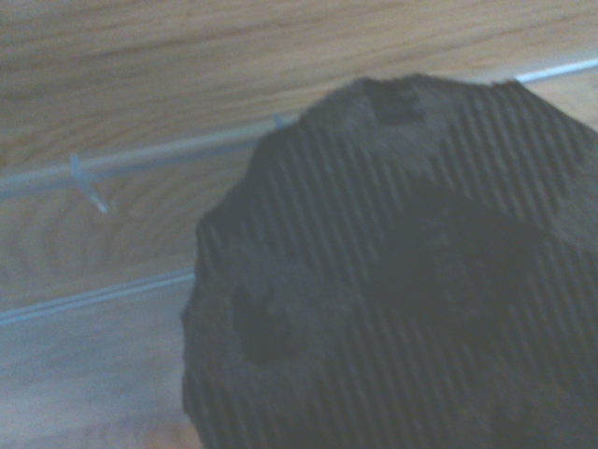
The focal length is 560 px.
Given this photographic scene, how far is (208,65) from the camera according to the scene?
0.634ft

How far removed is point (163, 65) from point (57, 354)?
0.098 metres

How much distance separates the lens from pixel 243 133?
0.190 meters

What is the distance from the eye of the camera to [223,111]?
0.191 meters

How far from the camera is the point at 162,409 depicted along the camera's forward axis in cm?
17.2

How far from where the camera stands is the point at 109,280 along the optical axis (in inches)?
7.00

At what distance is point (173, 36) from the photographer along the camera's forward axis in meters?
0.194

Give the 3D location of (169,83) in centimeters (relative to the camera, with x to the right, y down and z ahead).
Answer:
(-4.4, -4.5, 19.1)

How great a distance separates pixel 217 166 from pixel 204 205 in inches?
0.55

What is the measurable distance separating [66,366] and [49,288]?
0.024 metres

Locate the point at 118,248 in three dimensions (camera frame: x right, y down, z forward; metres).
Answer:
(-0.057, 0.009, 0.180)

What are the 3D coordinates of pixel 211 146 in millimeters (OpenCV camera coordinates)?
(-29, -24, 188)

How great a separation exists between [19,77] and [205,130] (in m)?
0.063

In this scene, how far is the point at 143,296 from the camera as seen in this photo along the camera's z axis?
17.8 cm

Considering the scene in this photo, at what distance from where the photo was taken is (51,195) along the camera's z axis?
0.181 meters

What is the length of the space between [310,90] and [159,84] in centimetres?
5.1

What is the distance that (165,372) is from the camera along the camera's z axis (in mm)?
174

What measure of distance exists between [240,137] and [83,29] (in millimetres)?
64
